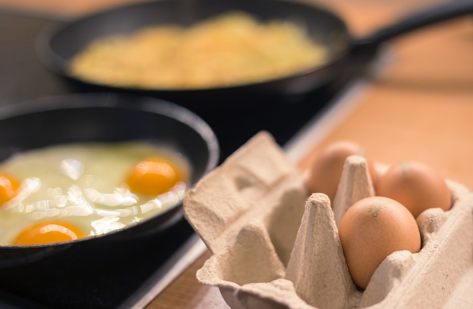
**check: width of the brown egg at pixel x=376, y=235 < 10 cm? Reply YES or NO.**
YES

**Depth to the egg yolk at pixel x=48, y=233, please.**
46.3 cm

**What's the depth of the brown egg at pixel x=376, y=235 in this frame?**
38.4 cm

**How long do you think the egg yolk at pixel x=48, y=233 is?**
4.2 cm

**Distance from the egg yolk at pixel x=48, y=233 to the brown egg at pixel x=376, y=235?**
20.8 cm

